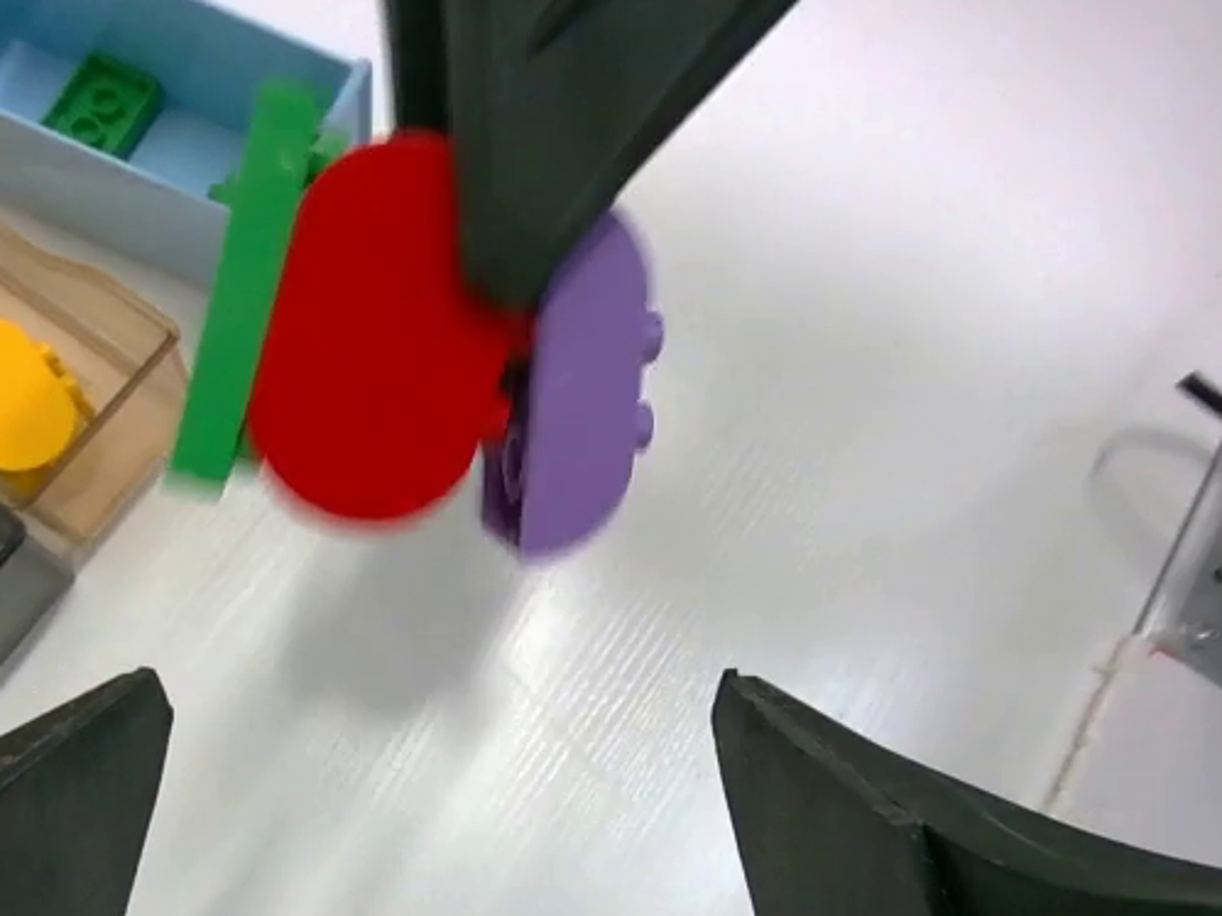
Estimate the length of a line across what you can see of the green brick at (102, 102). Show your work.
Actual size ≈ 3.6 cm
Endpoints: (67, 85), (148, 125)
Size in pixels = √((148 - 67)² + (125 - 85)²) = 90 px
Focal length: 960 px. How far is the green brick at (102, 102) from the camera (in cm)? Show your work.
Distance from the camera = focal length × actual size / size in pixels = 960 × 3.6 / 90 = 38.4 cm
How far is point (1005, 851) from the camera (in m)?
0.077
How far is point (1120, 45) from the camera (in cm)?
45.9
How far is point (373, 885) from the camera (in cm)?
34.4
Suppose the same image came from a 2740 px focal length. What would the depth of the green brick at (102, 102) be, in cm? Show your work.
Distance from the camera = focal length × actual size / size in pixels = 2740 × 3.6 / 90 = 109.6 cm
